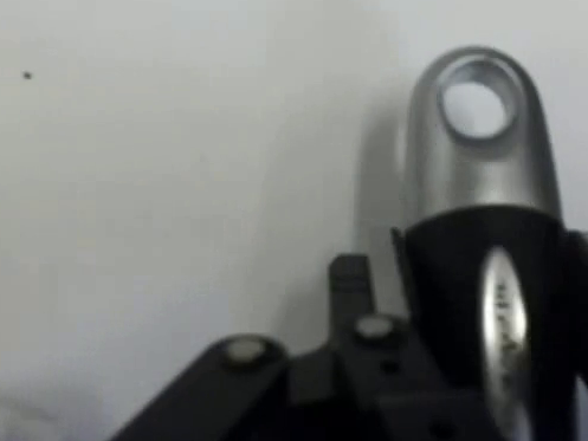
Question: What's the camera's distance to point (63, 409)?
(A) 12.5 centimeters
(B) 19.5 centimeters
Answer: B

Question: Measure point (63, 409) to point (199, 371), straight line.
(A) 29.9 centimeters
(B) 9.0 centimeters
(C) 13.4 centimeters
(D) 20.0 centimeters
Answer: B

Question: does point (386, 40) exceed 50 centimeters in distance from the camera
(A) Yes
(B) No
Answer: B

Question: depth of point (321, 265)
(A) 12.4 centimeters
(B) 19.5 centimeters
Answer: B

